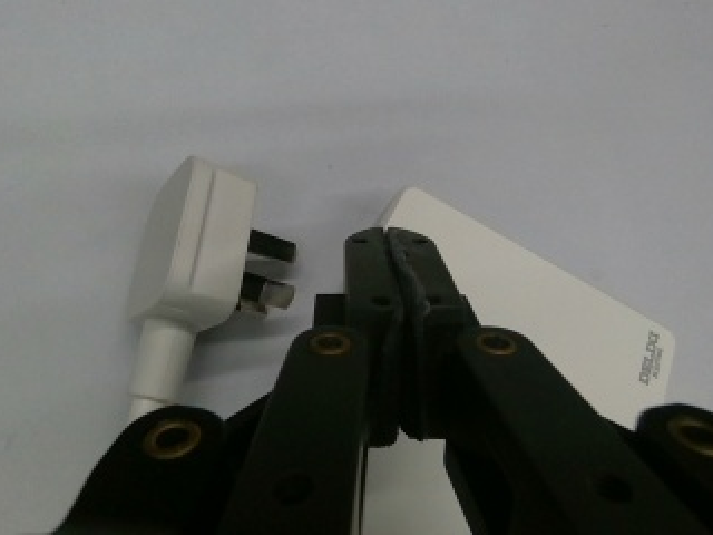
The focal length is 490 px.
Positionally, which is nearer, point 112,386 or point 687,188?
point 112,386

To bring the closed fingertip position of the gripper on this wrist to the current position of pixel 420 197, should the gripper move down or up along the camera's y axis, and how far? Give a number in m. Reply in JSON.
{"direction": "up", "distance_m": 0.020}

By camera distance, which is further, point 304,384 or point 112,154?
point 112,154

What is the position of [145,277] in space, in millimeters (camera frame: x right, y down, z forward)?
(-49, 2, 111)

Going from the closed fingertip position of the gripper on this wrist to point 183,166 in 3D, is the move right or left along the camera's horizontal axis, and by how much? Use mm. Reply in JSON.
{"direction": "left", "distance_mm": 48}

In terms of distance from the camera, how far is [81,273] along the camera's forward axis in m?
0.125

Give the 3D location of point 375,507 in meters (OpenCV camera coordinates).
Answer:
(0.004, 0.048, 0.097)

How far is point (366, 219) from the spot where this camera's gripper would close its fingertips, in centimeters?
4.1

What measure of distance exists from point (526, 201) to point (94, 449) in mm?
145

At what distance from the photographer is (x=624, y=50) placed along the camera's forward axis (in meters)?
0.200

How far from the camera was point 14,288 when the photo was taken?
0.395 feet

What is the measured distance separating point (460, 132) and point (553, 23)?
0.244ft

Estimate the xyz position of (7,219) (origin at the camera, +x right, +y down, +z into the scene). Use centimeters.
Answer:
(-9.2, -1.3, 12.5)

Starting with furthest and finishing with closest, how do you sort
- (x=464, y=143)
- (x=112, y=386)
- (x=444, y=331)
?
(x=464, y=143) > (x=112, y=386) > (x=444, y=331)

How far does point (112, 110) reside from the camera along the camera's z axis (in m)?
0.142

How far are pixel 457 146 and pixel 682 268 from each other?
0.089 m

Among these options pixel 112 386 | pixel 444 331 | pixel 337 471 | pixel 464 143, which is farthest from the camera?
pixel 464 143

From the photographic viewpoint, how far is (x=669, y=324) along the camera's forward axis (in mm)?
159

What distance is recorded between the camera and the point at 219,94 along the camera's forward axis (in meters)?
0.152

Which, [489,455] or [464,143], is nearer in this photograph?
[489,455]

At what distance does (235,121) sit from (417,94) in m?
0.064

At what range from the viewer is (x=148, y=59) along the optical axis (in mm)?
150

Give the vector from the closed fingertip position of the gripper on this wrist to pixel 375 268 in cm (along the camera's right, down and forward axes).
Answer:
(-0.5, -0.2, -1.9)

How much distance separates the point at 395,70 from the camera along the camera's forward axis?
0.558 feet

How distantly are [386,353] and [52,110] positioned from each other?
12.5 centimetres

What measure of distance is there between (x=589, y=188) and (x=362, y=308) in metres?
0.127

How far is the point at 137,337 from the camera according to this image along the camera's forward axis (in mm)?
123
